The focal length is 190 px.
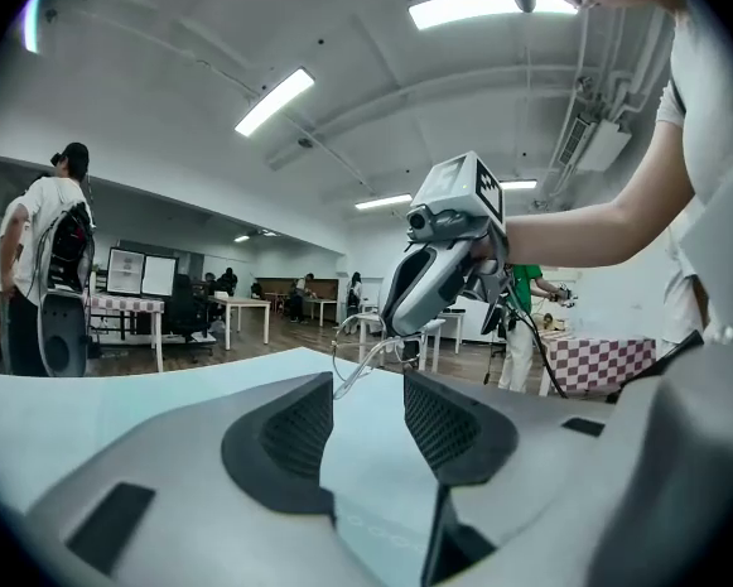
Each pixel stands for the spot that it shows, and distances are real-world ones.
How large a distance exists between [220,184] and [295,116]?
1.552m

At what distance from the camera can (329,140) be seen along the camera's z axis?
2352 mm

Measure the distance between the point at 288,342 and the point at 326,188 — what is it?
3.235 m

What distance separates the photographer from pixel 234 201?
2.493 m

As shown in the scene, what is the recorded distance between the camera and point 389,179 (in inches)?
137.22

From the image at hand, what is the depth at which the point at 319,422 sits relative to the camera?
82mm

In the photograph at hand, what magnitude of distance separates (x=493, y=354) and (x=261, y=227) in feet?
15.439

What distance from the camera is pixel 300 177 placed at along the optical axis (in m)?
3.353

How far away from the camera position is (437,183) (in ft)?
0.606

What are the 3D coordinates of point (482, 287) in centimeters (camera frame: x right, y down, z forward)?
(13.3, -0.6, 19.9)

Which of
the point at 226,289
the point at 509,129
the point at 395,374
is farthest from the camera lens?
the point at 226,289

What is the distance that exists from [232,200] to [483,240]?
3.533 metres

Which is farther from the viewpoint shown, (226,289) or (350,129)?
(226,289)

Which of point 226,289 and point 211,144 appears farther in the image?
point 226,289

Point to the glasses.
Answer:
(360, 362)

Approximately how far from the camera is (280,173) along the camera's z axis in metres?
3.083

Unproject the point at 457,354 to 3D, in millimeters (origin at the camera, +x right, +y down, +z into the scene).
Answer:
(1544, 1050, 3038)

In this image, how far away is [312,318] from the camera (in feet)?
16.826
